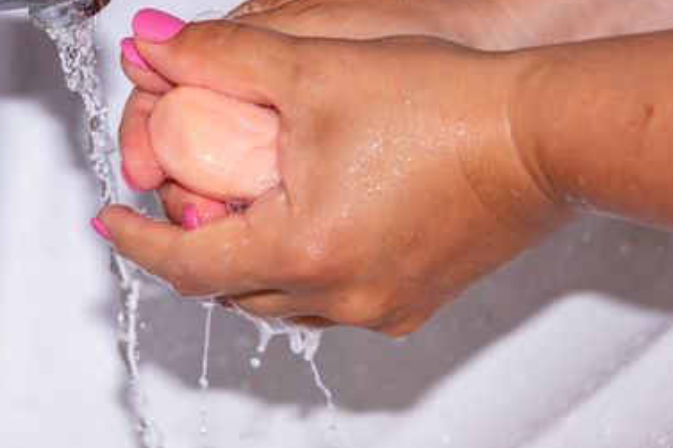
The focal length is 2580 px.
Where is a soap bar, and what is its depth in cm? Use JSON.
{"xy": [215, 143], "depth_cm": 93.3}
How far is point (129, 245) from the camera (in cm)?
93.1
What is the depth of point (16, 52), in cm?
115.9
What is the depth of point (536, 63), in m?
0.88
